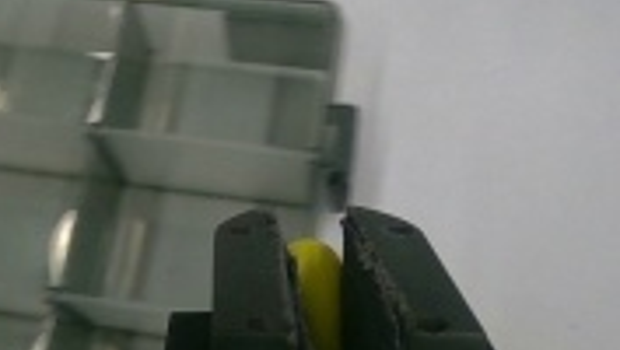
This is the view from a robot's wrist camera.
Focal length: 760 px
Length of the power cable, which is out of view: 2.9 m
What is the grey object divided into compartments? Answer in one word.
Organizer
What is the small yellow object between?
The small yellow object is between the two dark gripper fingers.
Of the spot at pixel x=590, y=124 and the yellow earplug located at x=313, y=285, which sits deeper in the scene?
the spot at pixel x=590, y=124
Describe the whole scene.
A dark gripper holds a small yellow object with a rounded end at the bottom of the view. A grey plastic organizer with several compartments takes up the left side, and a plain whitish surface fills the right. The picture is somewhat blurry.
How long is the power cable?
The power cable is 2.9 m long.
